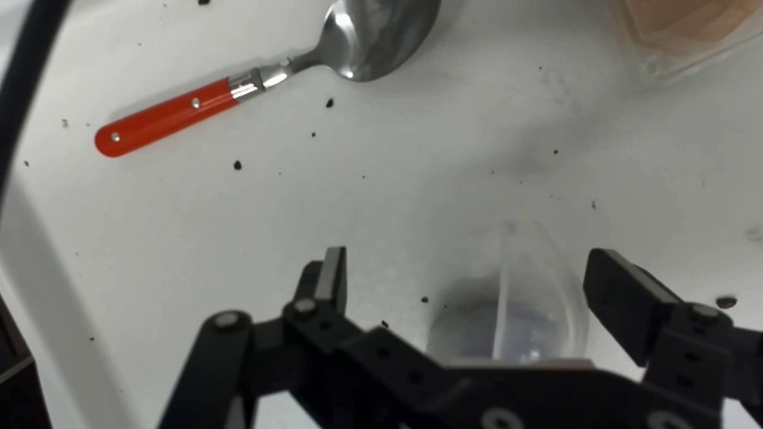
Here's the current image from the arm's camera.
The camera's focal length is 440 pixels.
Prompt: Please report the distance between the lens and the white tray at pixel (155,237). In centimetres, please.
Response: Around 25.2 centimetres.

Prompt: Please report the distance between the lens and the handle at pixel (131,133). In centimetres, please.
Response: Around 22.5 centimetres.

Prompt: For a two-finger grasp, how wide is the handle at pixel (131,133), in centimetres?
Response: Looks like 1.5 centimetres.

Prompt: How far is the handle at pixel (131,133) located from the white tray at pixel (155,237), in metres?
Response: I get 0.061 metres.

